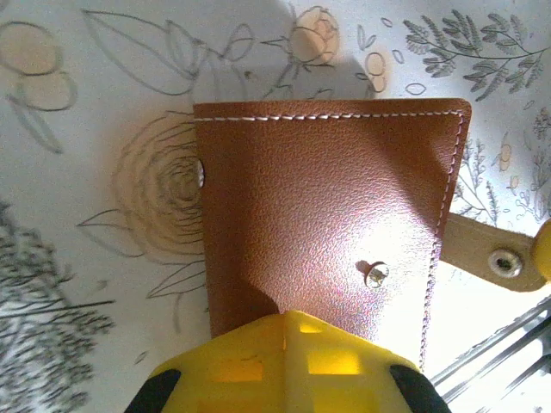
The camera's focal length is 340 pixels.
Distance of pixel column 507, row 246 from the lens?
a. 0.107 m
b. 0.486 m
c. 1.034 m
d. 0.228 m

a.

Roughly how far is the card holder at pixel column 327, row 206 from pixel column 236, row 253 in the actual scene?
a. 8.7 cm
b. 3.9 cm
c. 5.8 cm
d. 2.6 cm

d.

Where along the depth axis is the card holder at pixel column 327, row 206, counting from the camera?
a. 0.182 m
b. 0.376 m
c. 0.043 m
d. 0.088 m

d.

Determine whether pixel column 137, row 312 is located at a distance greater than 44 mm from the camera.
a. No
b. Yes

b.

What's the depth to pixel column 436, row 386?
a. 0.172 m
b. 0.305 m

a.

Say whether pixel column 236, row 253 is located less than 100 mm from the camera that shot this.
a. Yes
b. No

a.

